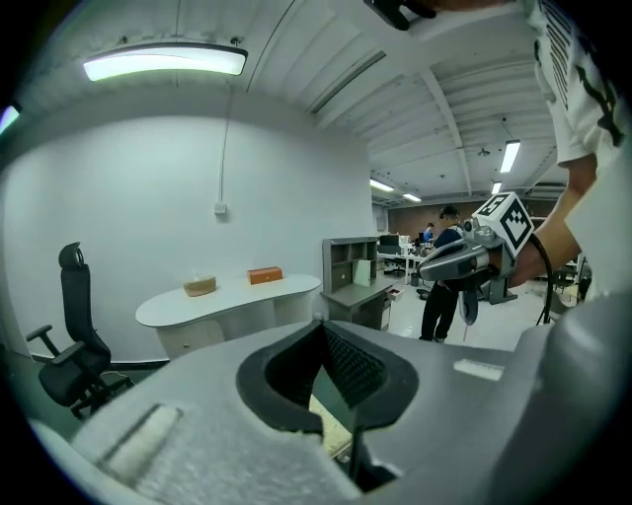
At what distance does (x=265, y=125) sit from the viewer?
1.16 meters

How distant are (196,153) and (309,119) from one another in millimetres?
1292

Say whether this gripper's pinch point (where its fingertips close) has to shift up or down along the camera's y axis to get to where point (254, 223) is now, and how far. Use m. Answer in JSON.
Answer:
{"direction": "up", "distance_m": 0.283}

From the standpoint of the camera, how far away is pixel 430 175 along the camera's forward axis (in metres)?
3.06

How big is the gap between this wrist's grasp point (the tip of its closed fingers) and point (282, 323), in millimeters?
1040

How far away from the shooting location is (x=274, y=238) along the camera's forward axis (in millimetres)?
1337

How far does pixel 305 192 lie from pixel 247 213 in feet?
2.07

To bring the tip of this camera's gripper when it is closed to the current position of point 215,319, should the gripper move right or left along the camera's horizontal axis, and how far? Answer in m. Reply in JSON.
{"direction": "left", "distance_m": 0.622}

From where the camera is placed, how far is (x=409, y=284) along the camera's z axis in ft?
11.52

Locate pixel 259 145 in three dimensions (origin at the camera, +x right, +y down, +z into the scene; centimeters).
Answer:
(-55.0, -97.0, 116.6)

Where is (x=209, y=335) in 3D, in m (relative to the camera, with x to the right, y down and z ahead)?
(-0.603, 0.479, 0.653)

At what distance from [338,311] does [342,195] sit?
1.37 meters

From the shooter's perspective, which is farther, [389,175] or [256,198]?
[389,175]

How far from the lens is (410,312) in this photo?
227.2 cm

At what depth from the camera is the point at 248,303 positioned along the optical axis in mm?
736

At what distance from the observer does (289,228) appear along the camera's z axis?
1.42 meters

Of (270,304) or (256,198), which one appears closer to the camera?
(256,198)

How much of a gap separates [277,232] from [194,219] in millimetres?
714

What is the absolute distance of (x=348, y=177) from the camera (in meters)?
1.83

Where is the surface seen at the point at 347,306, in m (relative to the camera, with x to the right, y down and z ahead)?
(0.272, 0.540, 1.359)

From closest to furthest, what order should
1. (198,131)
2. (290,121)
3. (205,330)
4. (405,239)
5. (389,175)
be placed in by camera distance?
(205,330), (198,131), (290,121), (389,175), (405,239)

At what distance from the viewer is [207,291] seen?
81.9 centimetres

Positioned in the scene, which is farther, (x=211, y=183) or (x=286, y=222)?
(x=286, y=222)

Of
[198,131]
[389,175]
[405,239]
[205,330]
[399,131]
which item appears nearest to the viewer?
[205,330]

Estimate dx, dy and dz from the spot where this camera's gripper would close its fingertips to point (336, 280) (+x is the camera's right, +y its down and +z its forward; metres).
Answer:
(0.210, 0.327, 1.695)

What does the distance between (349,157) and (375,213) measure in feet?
10.85

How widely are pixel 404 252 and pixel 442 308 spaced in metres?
2.59
